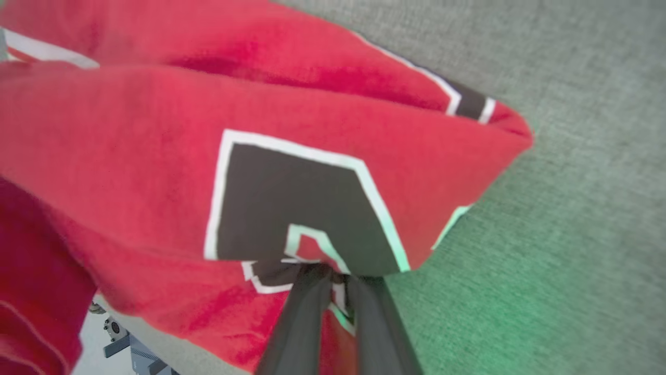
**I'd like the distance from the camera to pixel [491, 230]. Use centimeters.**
8.4 cm

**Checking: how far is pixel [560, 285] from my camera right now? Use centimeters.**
8.0 cm

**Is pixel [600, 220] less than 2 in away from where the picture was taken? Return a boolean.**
false

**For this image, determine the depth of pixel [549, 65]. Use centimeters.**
7.5 cm

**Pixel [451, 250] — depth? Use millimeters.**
89 mm

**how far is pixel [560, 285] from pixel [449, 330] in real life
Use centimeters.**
4.0 cm

